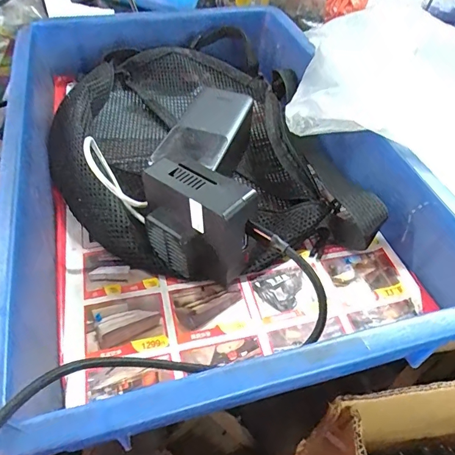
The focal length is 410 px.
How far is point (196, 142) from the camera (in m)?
0.357
